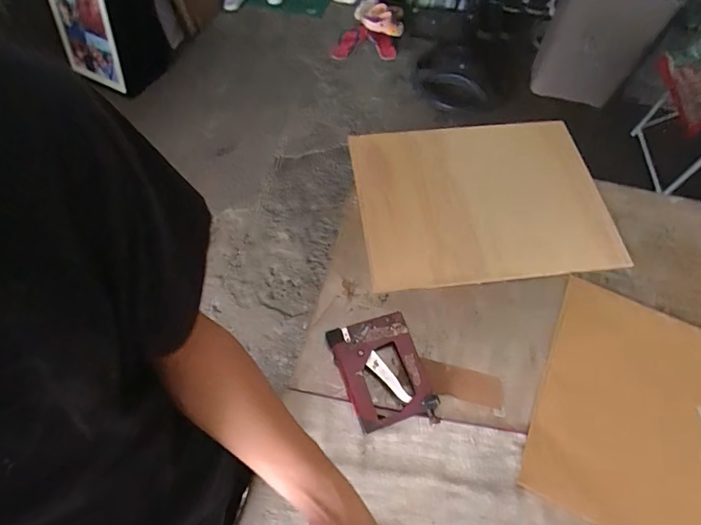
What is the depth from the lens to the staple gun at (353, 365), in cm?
64.5
